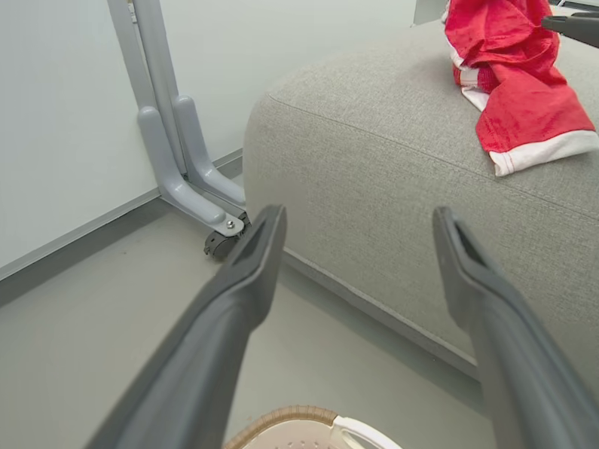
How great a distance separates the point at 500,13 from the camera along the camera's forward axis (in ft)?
1.254

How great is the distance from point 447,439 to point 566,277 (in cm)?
28.5

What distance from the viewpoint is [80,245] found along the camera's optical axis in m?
0.751

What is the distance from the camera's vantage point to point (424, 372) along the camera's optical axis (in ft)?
1.732

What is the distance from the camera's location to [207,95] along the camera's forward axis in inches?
29.29

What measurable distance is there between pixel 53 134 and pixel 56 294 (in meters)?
0.265

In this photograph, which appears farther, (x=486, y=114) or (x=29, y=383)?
(x=29, y=383)

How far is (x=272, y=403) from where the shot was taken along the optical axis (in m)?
0.511

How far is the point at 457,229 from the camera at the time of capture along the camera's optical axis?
94mm

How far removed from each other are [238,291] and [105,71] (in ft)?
2.085

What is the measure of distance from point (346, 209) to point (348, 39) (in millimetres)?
773

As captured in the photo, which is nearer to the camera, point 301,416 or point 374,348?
point 301,416

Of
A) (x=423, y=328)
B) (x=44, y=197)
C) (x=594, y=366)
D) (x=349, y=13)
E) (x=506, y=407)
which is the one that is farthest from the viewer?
(x=349, y=13)

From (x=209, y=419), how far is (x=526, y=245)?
1.076 feet

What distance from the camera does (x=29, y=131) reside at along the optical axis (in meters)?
0.551

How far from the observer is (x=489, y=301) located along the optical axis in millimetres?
74

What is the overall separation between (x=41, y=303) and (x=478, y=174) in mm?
687

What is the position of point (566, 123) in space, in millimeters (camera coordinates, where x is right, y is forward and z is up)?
(253, 312, 96)

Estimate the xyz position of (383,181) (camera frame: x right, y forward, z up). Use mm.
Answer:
(90, 383, 46)

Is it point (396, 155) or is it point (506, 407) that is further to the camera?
point (396, 155)

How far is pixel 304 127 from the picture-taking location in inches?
17.34

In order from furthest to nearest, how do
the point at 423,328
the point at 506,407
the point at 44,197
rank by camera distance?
the point at 44,197, the point at 423,328, the point at 506,407

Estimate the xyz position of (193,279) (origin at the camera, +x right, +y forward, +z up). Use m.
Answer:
(-0.180, 0.675, -0.094)
